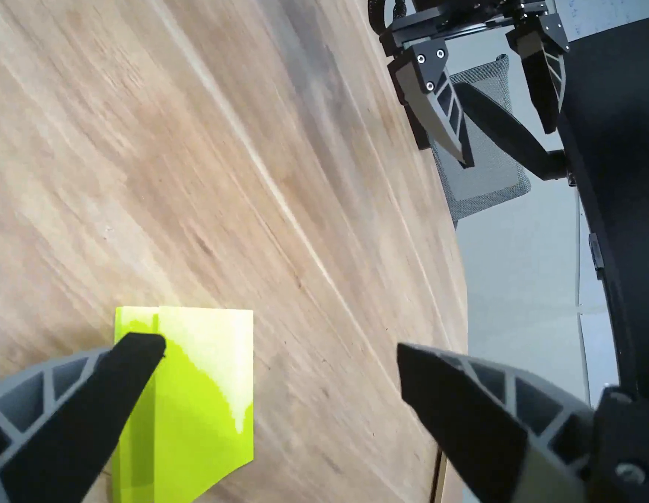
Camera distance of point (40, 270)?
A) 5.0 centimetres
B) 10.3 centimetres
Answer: B) 10.3 centimetres
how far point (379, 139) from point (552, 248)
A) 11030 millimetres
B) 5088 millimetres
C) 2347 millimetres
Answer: C) 2347 millimetres
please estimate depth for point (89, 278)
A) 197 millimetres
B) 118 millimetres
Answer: B) 118 millimetres
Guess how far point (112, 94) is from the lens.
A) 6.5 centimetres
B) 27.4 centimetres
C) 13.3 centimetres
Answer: C) 13.3 centimetres
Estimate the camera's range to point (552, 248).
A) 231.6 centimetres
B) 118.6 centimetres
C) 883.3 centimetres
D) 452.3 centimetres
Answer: A) 231.6 centimetres
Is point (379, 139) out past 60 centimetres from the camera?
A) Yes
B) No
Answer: B) No
